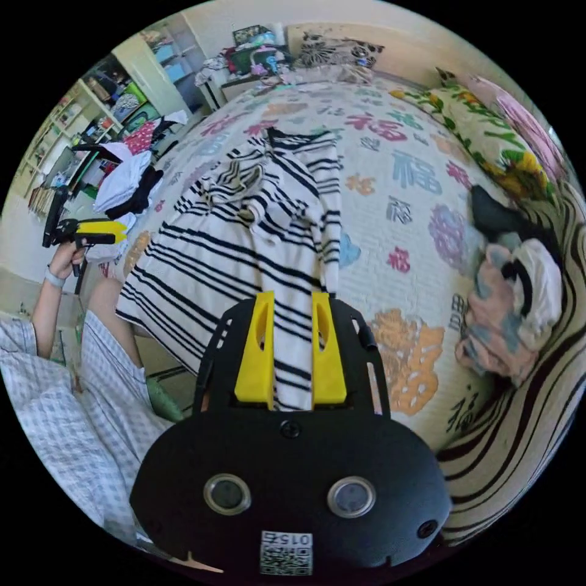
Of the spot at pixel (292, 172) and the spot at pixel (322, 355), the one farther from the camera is the spot at pixel (292, 172).
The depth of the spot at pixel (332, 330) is 9 cm.
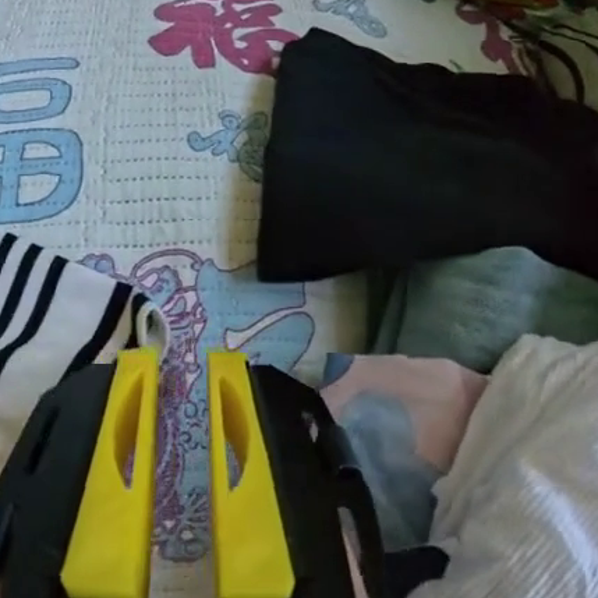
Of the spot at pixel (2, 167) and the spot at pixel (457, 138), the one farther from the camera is the spot at pixel (457, 138).
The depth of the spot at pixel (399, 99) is 25 cm.
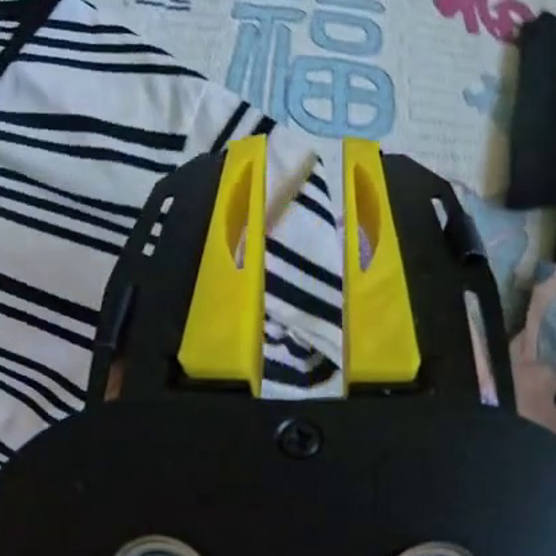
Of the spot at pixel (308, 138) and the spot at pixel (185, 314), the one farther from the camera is the spot at pixel (308, 138).
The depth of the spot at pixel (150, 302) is 8 cm.
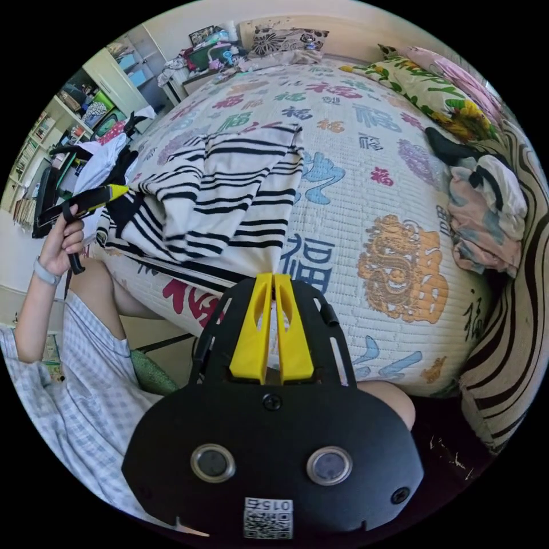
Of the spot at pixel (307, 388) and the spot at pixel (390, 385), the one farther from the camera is the spot at pixel (390, 385).
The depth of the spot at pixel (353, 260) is 21 cm.
